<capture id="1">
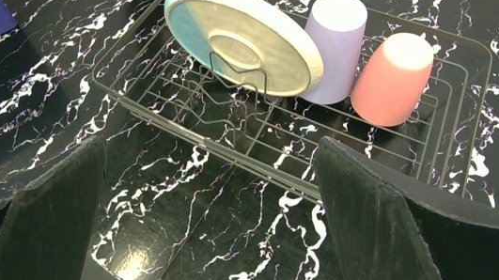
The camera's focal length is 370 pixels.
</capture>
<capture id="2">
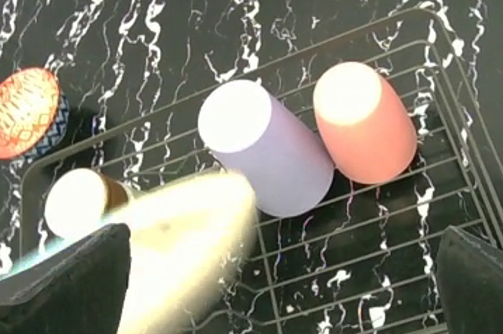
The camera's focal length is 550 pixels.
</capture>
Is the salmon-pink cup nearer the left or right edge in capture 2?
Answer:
right
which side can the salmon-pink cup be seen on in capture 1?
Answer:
right
